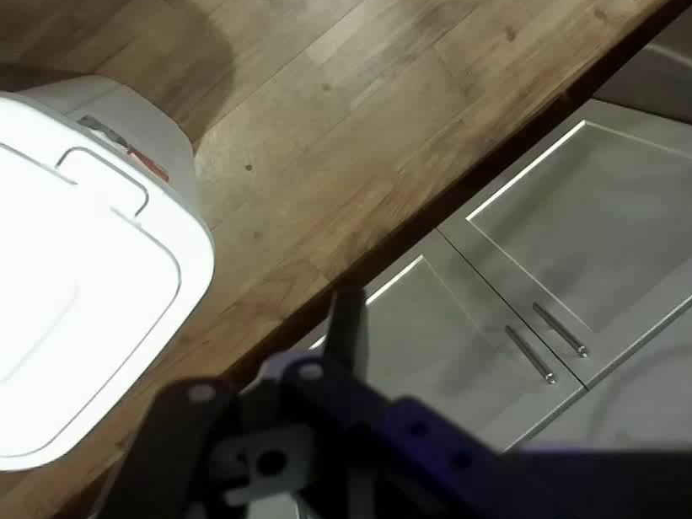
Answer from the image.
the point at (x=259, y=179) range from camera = 129 cm
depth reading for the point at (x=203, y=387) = 11 cm
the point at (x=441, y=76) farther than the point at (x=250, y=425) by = 117 cm
